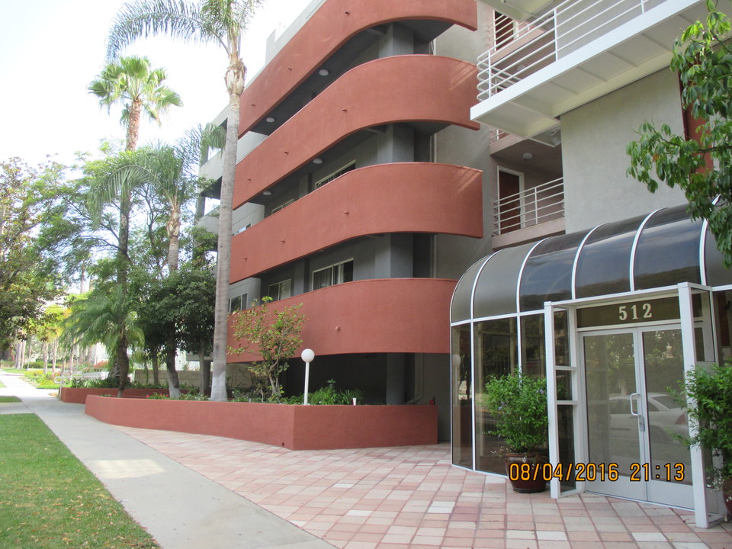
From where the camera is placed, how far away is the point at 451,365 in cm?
1188

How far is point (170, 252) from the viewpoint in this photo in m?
23.8

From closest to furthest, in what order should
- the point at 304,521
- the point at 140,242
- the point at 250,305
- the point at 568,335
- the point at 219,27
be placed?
the point at 304,521, the point at 568,335, the point at 219,27, the point at 250,305, the point at 140,242

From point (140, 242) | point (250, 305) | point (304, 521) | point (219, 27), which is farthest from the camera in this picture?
point (140, 242)

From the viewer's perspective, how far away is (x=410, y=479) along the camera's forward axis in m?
9.99

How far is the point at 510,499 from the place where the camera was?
27.6ft

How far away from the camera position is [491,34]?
55.2ft

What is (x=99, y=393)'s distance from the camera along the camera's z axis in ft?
86.9

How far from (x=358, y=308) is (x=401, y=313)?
3.75 ft

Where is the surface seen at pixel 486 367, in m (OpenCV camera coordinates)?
(2.26, 1.73, 10.67)

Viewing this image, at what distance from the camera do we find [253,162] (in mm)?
21594

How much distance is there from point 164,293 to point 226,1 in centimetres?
1085

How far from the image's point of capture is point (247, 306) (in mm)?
23641

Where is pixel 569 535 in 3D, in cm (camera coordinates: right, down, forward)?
(237, 304, 666)

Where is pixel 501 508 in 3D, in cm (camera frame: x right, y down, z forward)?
(188, 324, 792)

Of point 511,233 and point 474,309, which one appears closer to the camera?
point 474,309

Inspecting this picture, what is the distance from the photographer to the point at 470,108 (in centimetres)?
1464

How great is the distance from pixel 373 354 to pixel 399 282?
13.7ft

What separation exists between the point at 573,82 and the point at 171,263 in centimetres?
1756

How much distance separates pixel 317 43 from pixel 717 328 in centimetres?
1426

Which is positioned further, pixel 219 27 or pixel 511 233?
pixel 219 27

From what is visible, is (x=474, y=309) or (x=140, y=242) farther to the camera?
(x=140, y=242)

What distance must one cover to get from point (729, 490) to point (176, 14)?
67.8 feet
